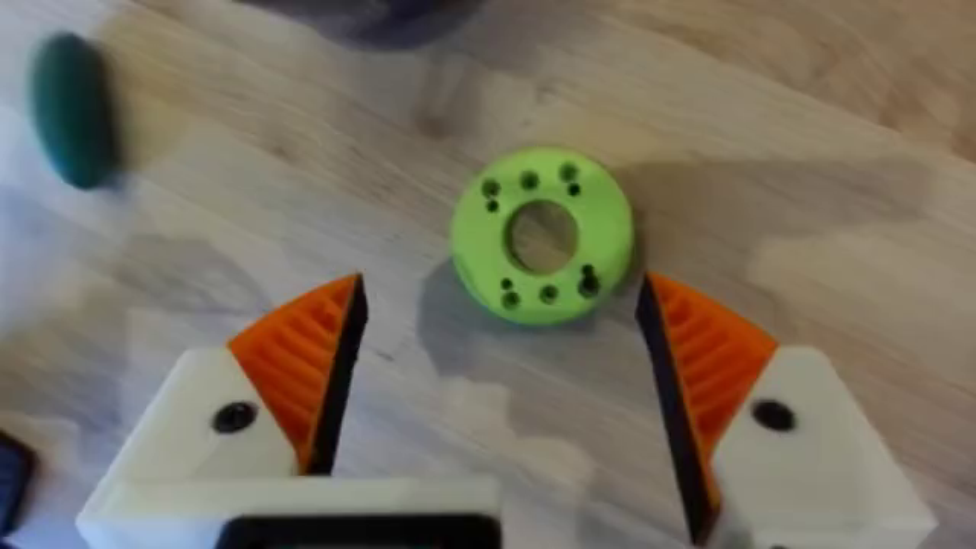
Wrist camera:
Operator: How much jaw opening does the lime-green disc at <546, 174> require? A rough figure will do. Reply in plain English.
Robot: That'd be about 88 mm.
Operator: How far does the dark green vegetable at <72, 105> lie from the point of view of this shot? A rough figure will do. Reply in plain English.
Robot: About 307 mm from the camera.
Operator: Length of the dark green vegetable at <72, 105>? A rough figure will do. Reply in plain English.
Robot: Around 87 mm long.
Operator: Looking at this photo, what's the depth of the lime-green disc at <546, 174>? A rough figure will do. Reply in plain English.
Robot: Maybe 267 mm.
